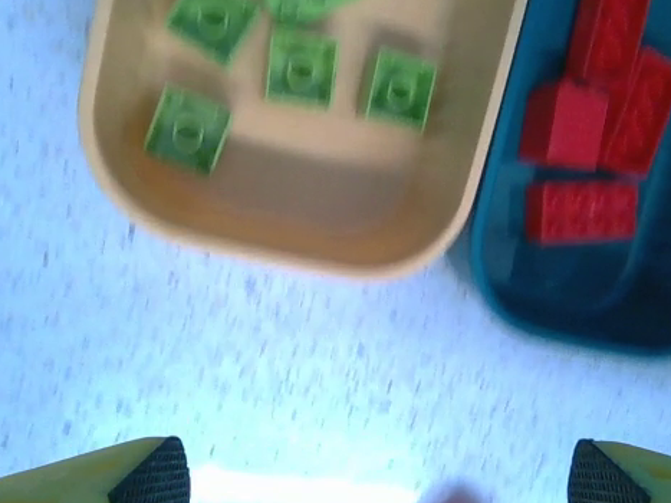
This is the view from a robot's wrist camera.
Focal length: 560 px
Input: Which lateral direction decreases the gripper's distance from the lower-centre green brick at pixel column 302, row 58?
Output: left
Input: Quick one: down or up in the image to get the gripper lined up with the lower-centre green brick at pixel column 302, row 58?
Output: up
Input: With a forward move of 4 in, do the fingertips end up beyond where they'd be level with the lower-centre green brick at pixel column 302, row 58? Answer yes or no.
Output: No.
